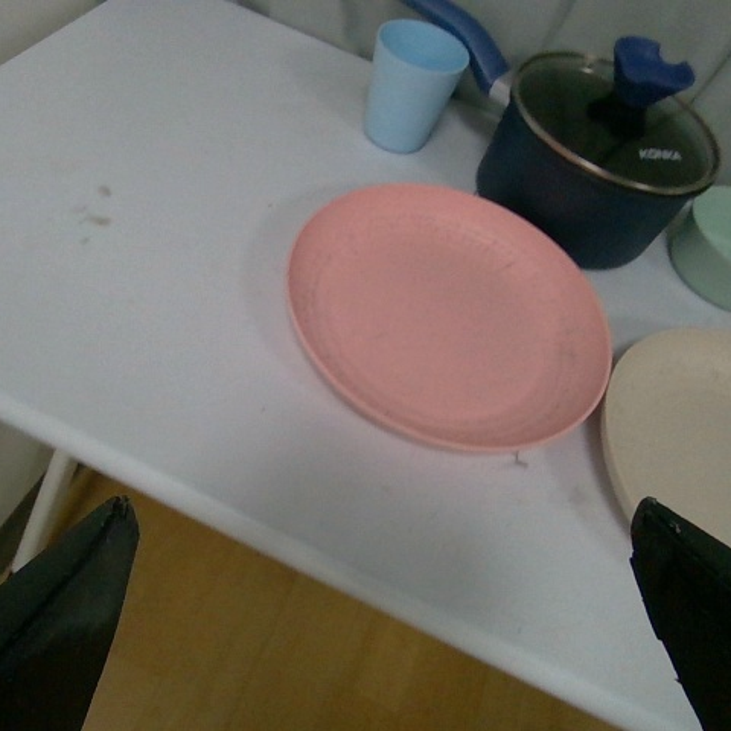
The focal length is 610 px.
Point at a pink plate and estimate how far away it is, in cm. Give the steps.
Position in the image: (443, 316)
Opposite edges: (292, 256), (606, 381)
Size in pixels = √((606 − 292)² + (381 − 256)²) = 338 px
Physical size ≈ 22.1 cm
Depth = focal length × physical size / size in pixels = 610 × 22.1 / 338 = 39.9 cm
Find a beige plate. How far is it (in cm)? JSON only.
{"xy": [704, 404], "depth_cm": 43.0}
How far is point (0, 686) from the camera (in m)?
0.066
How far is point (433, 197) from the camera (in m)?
0.471
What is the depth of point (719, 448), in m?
0.409
